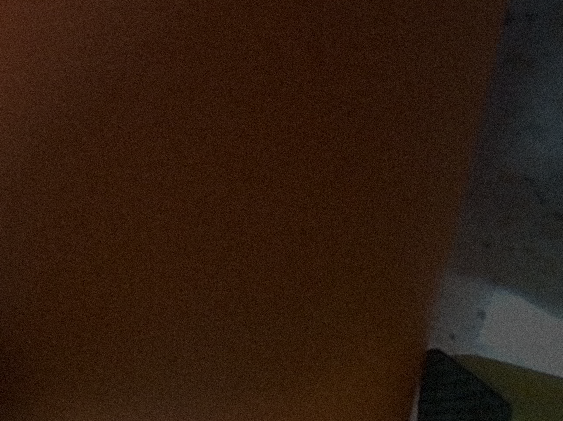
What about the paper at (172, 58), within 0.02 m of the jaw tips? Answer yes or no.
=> no
